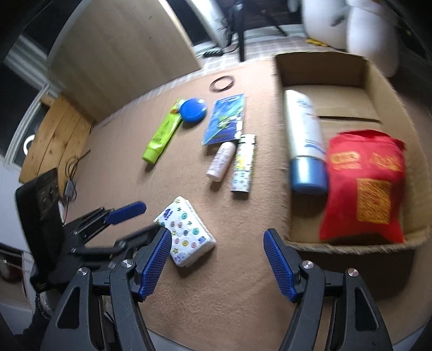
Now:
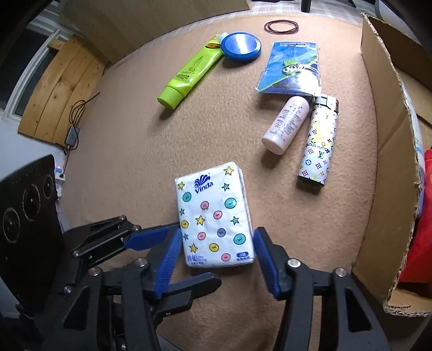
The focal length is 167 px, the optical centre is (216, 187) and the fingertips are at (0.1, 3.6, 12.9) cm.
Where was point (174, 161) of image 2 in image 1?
[158, 199]
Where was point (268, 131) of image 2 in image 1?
[209, 169]
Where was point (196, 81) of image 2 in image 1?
[166, 141]
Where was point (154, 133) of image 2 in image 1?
[142, 182]
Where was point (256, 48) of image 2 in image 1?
[202, 110]
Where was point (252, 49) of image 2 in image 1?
[199, 111]
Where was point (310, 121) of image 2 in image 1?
[236, 155]
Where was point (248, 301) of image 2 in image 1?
[219, 281]
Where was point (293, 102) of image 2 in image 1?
[223, 147]
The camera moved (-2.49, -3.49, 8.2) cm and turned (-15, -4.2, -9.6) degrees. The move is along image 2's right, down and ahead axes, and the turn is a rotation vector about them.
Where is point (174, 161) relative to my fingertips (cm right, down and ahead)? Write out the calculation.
In image 1: (158, 199)
Lens distortion: small
Corrected for the turn = (158, 199) rotated by (15, 4.2, 9.6) degrees = (173, 146)
Parallax in y = 146 - 161 = -15 px
Pixels from centre = 146 - 187 = -41 px
Depth = (focal length * move down - pixels from centre * move ahead) / parallax = (167 * (-3.49) - (-41) * 8.2) / (-15) = (-582.83 - (-336.2)) / (-15) = -246.63 / (-15) = 16.4 cm
Right of the camera ~ -4.3 cm
Down from the camera ~ -2.6 cm
Offset = (right, down, depth) - fingertips = (-4.3, -2.6, 16.4) - (0.1, 3.6, 12.9) = (-4.4, -6.2, 3.5) cm
Between the fingers? no
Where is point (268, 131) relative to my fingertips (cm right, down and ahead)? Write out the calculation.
In image 1: (209, 169)
Lens distortion: too large to triangulate
Depth ~ 11.7 cm
Right of the camera ~ 3.9 cm
Down from the camera ~ -4.2 cm
Offset = (right, down, depth) - fingertips = (3.9, -4.2, 11.7) - (0.1, 3.6, 12.9) = (3.8, -7.8, -1.2) cm
Between the fingers? no
